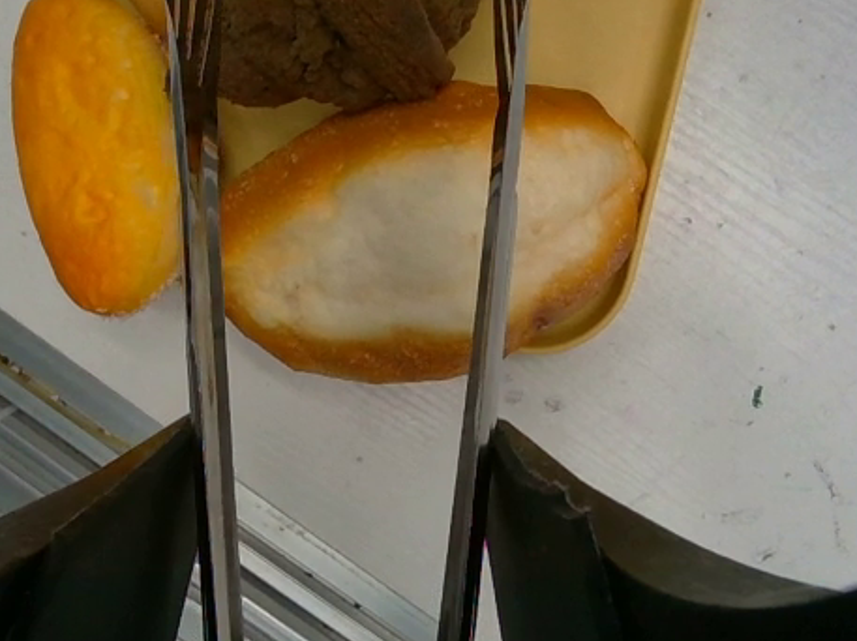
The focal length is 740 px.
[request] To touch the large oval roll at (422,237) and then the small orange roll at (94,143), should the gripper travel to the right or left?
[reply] Left.
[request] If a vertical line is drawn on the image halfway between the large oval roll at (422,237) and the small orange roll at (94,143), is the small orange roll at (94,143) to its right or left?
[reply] Left.
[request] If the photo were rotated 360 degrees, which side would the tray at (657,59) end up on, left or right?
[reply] Right.
